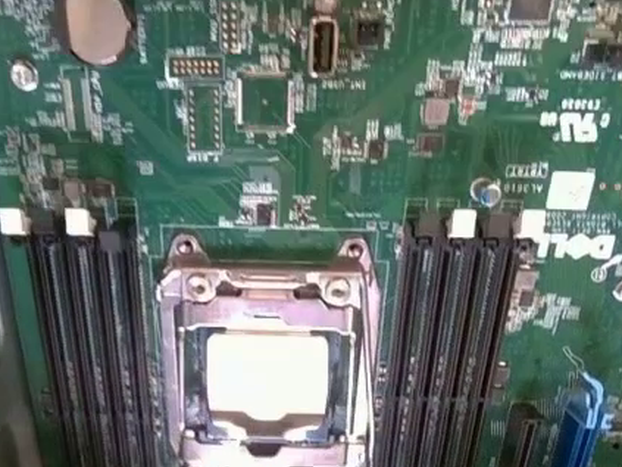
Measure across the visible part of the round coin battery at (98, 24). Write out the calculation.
Physical span ~ 1.8 cm
Endpoints: (66, 28), (130, 21)
Span in pixels = sqrt((130 - 66)**2 + (28 - 21)**2) = 64 px
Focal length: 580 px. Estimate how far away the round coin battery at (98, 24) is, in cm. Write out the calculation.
Distance = focal length * physical span / span in pixels = 580 * 1.8 / 64 = 16.3 cm
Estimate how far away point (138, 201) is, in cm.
18.7
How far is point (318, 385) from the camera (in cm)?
20.4
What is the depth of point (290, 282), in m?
0.190
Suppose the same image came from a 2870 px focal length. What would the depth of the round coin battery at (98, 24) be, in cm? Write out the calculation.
Distance = focal length * physical span / span in pixels = 2870 * 1.8 / 64 = 80.7 cm
